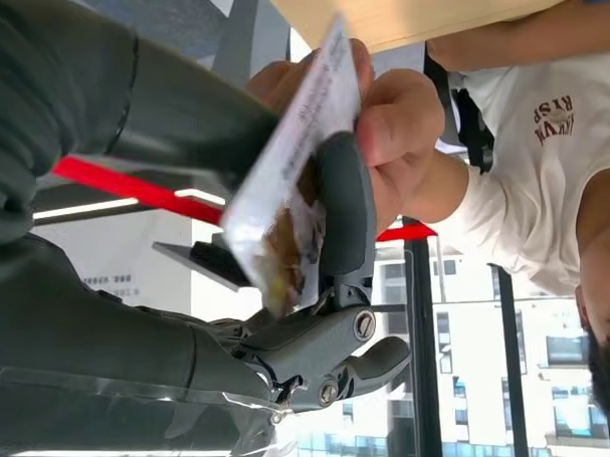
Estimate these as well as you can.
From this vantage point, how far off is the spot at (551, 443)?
approximately 2.8 metres
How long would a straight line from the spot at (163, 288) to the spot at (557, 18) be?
approximately 2.5 metres
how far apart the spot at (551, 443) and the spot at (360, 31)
approximately 3.3 metres
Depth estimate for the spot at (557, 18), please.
approximately 0.5 metres
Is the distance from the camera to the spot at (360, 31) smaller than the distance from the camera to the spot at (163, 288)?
yep
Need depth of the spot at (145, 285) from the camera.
approximately 2.7 metres
